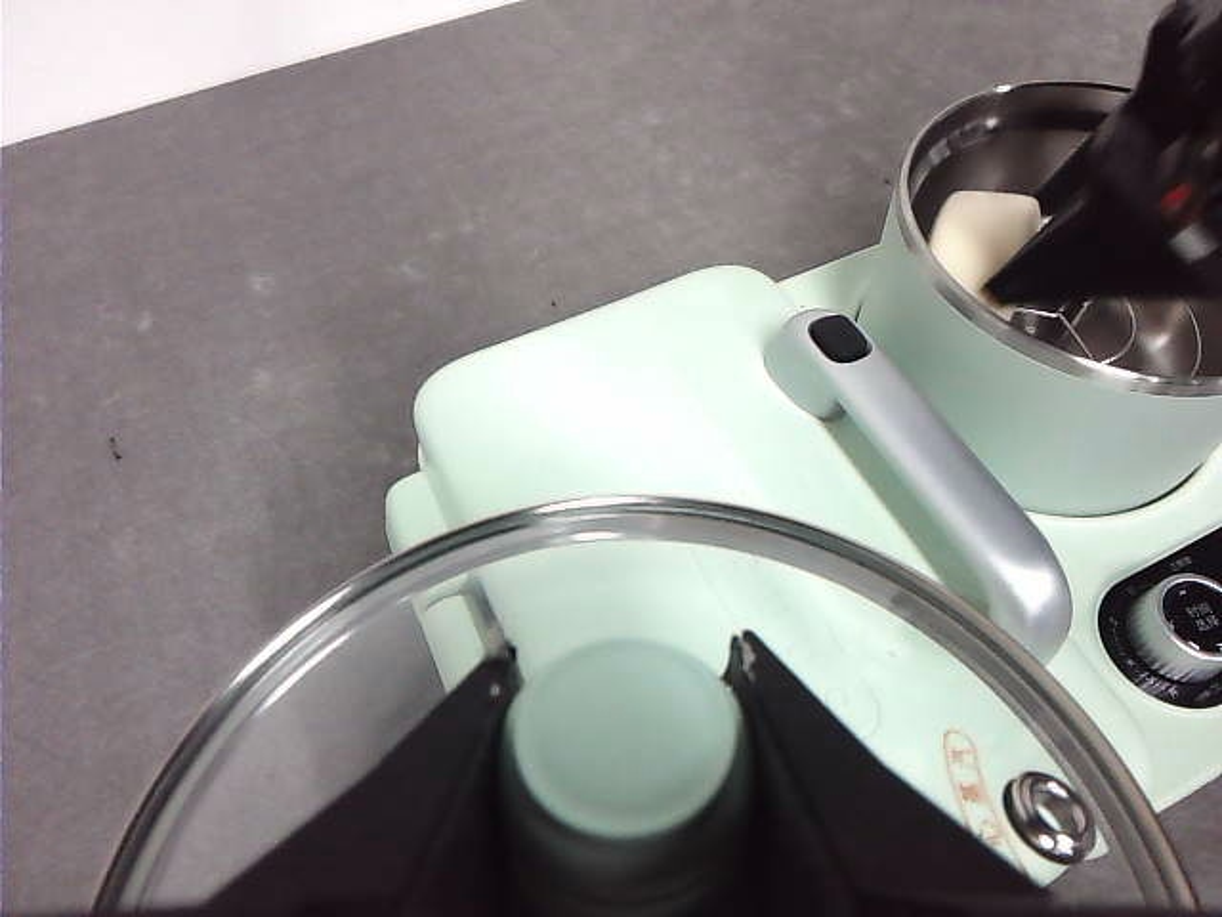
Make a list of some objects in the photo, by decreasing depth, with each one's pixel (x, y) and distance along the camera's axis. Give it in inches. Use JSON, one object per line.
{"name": "beige food piece", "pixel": [974, 234], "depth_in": 13.0}
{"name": "mint green pot", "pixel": [1068, 434], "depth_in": 11.9}

